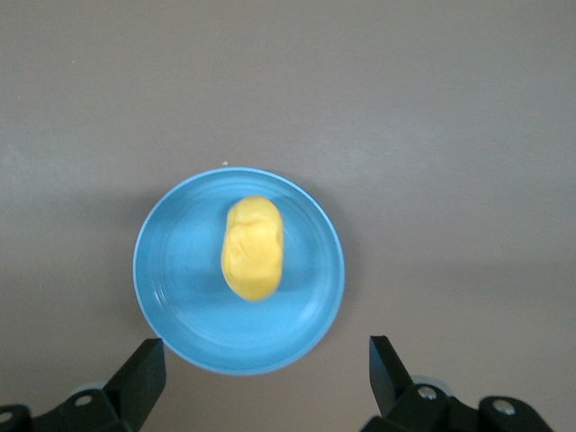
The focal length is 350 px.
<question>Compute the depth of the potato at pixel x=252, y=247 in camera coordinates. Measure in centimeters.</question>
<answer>About 30.0 cm.</answer>
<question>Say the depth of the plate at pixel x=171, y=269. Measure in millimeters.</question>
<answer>About 340 mm.</answer>
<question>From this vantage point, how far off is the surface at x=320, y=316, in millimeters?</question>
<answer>About 334 mm.</answer>
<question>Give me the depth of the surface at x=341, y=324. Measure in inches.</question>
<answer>About 13.9 in.</answer>
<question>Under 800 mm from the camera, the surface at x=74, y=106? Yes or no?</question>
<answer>Yes.</answer>
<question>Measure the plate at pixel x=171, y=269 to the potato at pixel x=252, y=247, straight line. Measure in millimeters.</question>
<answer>About 96 mm.</answer>
